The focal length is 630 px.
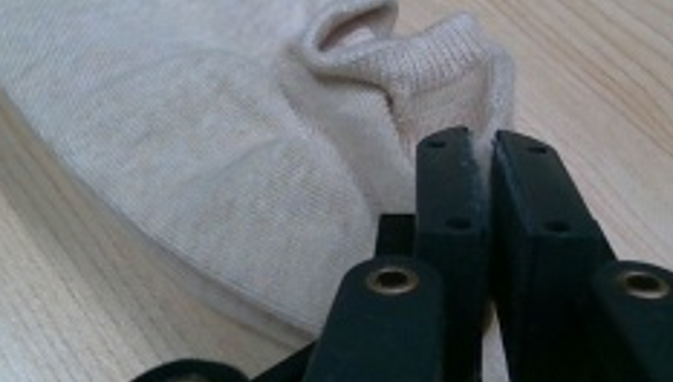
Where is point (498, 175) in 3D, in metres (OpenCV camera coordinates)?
(0.024, -0.002, 0.092)

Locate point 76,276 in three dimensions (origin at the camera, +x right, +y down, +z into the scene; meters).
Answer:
(-0.054, 0.018, 0.142)

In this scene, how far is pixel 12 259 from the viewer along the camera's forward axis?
14.5cm

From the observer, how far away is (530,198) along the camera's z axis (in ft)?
0.26

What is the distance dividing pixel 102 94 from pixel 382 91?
6.1cm

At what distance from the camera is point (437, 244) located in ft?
0.25

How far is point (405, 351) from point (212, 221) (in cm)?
6.7

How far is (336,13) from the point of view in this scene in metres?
0.15

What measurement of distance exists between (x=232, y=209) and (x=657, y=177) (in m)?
0.11

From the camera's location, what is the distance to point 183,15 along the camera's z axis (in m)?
0.17

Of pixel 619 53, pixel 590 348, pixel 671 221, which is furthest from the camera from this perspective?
pixel 619 53

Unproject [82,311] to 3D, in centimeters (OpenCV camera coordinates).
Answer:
(-5.1, 2.4, 13.8)

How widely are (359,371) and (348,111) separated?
3.30 inches

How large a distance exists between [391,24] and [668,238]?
0.292 ft

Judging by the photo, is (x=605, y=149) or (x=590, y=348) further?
(x=605, y=149)

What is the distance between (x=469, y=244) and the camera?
0.07 meters

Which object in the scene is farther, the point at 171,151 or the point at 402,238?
the point at 171,151

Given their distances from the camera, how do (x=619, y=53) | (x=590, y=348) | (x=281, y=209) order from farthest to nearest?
(x=619, y=53)
(x=281, y=209)
(x=590, y=348)

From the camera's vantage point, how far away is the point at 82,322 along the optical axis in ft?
0.45

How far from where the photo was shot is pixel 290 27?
0.525 ft

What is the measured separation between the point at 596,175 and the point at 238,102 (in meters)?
0.09

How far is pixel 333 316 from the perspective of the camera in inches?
2.60

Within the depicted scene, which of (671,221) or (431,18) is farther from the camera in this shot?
(431,18)
